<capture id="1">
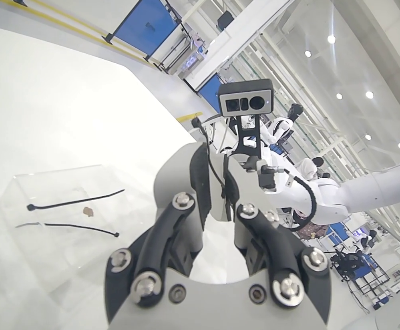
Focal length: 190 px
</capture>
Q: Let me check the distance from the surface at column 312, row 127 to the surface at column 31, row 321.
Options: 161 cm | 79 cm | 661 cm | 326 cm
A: 661 cm
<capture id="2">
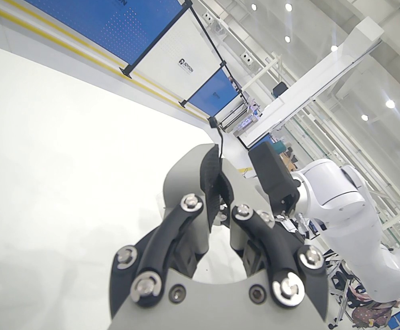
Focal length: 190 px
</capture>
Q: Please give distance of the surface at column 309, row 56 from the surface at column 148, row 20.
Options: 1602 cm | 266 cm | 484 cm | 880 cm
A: 484 cm
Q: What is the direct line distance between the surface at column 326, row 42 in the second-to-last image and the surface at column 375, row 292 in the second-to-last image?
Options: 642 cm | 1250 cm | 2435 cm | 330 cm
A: 642 cm
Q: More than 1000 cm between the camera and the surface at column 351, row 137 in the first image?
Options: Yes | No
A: No
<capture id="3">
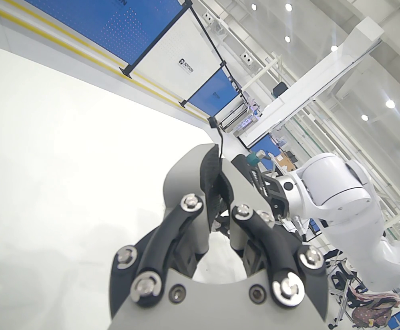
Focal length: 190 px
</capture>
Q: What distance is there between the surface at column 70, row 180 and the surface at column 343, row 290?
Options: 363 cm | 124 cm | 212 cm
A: 363 cm
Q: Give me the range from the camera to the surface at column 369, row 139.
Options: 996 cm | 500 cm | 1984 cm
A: 500 cm
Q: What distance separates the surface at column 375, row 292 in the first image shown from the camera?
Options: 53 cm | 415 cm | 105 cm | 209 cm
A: 415 cm
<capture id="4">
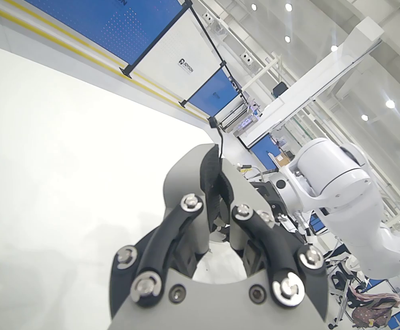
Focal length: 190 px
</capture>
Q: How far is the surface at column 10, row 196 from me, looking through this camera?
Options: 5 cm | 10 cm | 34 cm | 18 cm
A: 18 cm
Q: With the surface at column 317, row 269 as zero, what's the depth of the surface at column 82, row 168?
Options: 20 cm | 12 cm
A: 20 cm
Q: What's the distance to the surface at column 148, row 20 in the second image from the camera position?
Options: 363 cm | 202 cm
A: 202 cm
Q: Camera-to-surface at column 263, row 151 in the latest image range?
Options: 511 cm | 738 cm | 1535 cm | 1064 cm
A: 511 cm
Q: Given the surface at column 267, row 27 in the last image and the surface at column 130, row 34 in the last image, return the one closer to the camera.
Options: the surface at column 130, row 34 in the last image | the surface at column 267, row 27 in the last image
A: the surface at column 130, row 34 in the last image
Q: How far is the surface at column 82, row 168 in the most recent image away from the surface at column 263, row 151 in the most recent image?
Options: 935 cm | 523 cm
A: 523 cm
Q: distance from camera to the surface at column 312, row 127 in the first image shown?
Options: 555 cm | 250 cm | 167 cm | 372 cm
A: 555 cm
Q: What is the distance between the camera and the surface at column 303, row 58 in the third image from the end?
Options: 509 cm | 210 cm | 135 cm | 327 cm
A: 509 cm
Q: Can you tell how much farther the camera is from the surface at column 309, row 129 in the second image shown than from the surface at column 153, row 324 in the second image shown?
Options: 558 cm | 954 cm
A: 558 cm
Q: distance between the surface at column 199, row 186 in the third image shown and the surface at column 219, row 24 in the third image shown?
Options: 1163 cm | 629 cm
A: 629 cm
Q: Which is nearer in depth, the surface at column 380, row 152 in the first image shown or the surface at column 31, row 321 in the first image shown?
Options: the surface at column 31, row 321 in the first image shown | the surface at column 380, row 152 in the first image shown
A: the surface at column 31, row 321 in the first image shown
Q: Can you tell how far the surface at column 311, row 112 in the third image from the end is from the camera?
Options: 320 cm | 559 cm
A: 559 cm
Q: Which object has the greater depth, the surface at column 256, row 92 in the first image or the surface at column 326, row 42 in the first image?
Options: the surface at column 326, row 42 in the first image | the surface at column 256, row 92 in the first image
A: the surface at column 326, row 42 in the first image
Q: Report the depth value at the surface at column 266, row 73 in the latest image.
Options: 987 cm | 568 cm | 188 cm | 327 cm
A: 568 cm
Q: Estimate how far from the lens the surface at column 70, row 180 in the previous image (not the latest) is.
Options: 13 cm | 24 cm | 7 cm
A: 24 cm
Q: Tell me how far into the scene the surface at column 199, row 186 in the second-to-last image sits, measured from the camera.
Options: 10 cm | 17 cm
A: 10 cm
